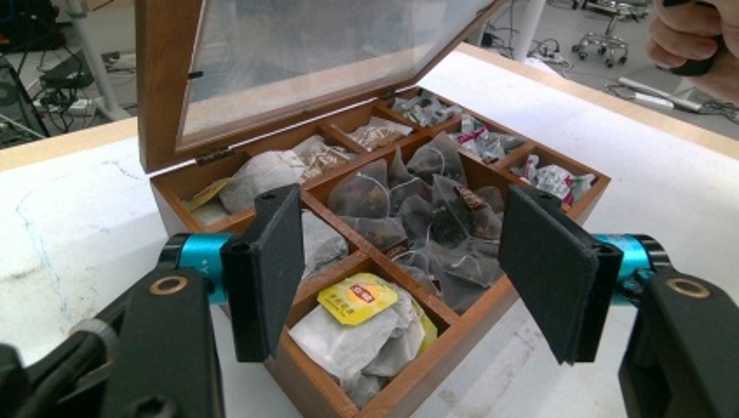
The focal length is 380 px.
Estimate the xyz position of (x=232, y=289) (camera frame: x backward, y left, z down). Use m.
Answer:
(-0.074, 0.027, 0.016)

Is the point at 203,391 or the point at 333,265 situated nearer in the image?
the point at 203,391

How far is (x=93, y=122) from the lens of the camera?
5.124 feet

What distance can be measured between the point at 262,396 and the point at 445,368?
0.093 meters

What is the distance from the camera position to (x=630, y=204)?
347mm

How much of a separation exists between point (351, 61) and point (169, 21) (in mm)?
146

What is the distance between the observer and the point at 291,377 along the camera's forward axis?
6.52 inches

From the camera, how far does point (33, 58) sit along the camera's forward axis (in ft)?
6.728

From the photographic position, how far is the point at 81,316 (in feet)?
0.700

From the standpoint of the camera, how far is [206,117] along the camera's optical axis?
211 millimetres

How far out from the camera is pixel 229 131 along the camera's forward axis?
244mm

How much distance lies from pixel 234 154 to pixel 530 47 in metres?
3.080

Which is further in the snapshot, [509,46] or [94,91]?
[509,46]

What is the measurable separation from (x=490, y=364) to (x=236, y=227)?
16.3 cm

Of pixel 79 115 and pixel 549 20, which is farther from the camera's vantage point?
pixel 549 20

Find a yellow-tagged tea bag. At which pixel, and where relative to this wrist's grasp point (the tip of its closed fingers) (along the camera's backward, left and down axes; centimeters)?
[354,298], offset (-6.5, 1.7, 3.5)

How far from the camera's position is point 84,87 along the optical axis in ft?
5.637

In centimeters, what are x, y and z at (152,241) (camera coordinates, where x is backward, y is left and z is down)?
(-26.0, 15.0, 2.2)
